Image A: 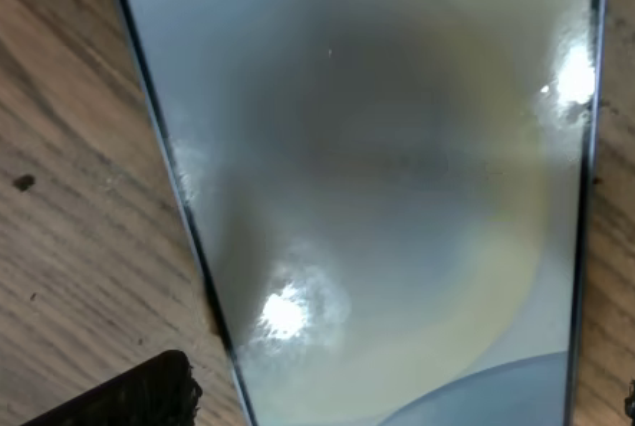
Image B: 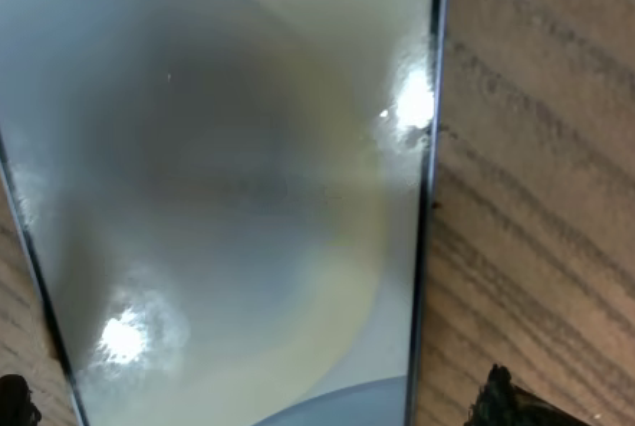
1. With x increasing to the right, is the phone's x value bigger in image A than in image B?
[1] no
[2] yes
[2] yes
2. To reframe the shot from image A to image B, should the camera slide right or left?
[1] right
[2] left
[1] right
